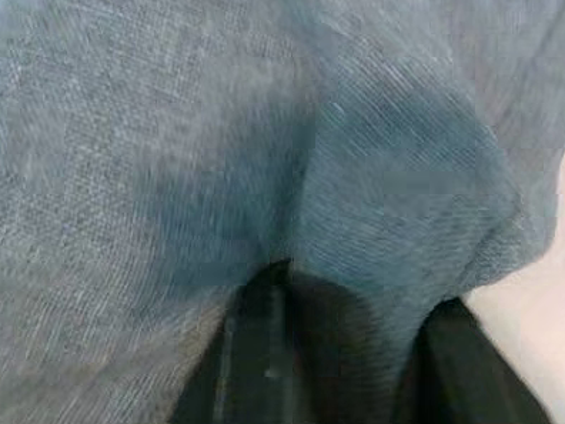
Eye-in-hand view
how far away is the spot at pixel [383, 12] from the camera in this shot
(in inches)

Roughly 3.6 inches.

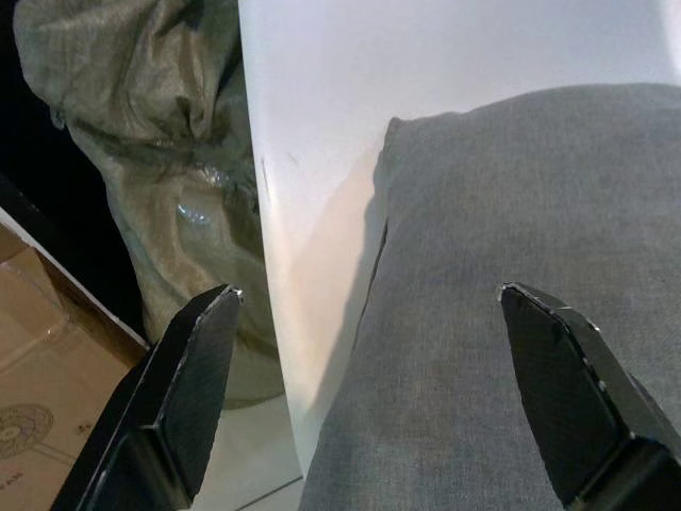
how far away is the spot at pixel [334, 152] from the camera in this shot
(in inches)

Roughly 14.9 inches.

